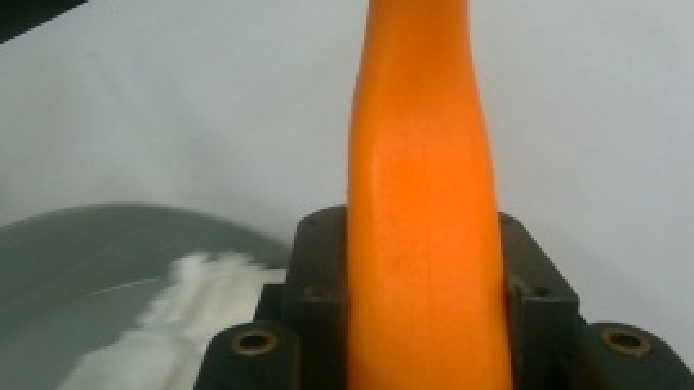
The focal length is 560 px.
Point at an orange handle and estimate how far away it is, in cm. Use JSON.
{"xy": [429, 339], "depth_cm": 7.8}
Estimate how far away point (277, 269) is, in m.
0.225
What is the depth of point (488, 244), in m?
0.085
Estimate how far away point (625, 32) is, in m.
0.268
